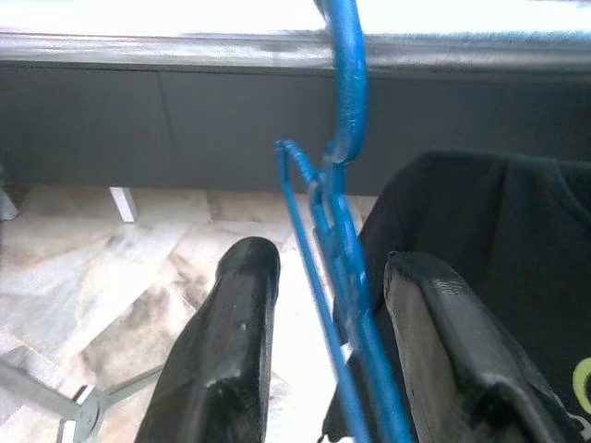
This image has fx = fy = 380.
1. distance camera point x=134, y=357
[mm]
Maybe 922 mm.
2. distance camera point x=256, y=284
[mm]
Maybe 75 mm.
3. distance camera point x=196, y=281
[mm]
Maybe 1096 mm.
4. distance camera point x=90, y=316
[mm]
Maybe 1002 mm.
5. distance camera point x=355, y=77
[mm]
Maybe 89 mm.
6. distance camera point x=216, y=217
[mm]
Maybe 1292 mm.
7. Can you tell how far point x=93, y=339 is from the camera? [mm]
That's 954 mm.
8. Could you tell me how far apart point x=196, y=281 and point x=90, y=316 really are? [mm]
roughly 286 mm
